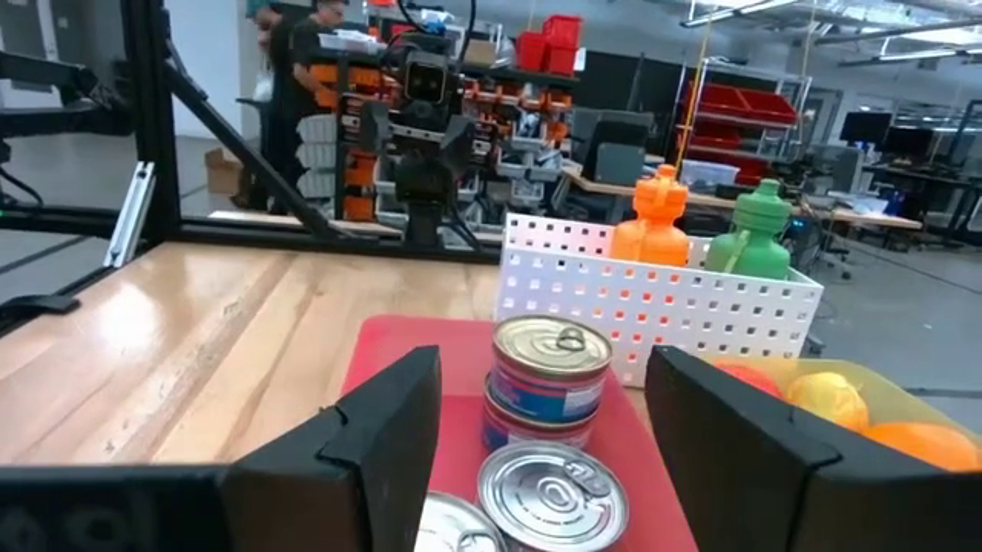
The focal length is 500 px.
Operator: In the gripper frame, how far must I translate up or down so I'm aligned with the fruit at 823,393 in mm?
Robot: About 143 millimetres down.
Operator: Fingertips to the round silver tin can at 458,529, what's the distance in mm?
Robot: approx 184 millimetres
Operator: What is the projected distance from the fingertips to the fruit at 823,393 along the approach direction in mm?
Robot: Approx. 202 millimetres.
